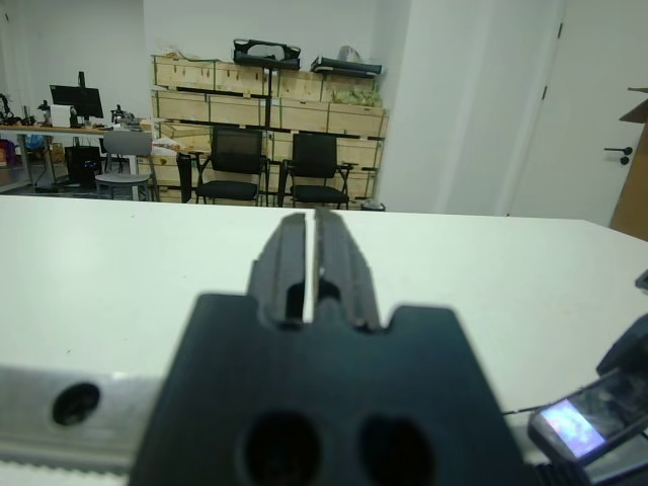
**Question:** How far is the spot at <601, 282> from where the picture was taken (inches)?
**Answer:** 16.5 in

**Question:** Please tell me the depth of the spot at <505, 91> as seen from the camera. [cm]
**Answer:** 237.4 cm

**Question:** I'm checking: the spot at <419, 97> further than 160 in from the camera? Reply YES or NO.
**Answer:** NO

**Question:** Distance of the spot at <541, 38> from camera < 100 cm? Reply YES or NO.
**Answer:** NO

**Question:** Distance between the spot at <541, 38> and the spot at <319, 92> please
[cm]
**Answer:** 175.3 cm

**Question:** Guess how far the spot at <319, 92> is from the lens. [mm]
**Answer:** 2442 mm

